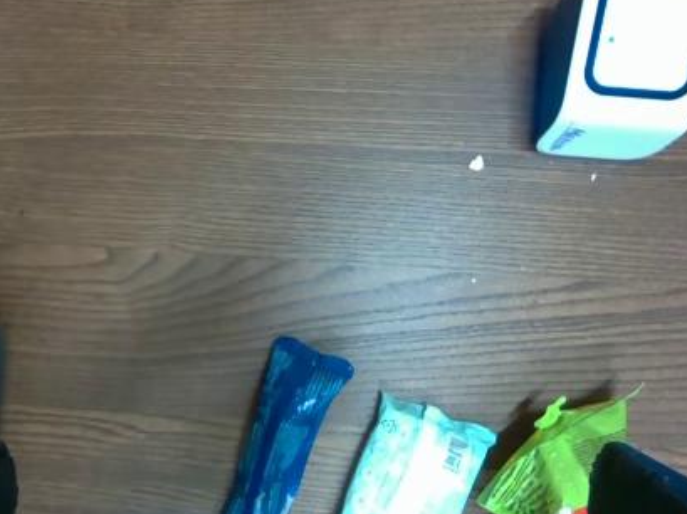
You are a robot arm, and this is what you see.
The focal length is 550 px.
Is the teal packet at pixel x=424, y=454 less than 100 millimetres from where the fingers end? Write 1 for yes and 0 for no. 0
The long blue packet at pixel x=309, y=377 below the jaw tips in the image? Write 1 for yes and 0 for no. 0
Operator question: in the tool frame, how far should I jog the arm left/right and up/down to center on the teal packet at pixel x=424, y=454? 88 millimetres right and 199 millimetres down
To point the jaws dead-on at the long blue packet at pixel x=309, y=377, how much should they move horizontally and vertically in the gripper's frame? 10 millimetres right and 153 millimetres down
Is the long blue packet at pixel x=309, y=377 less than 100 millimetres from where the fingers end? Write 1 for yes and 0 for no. 0
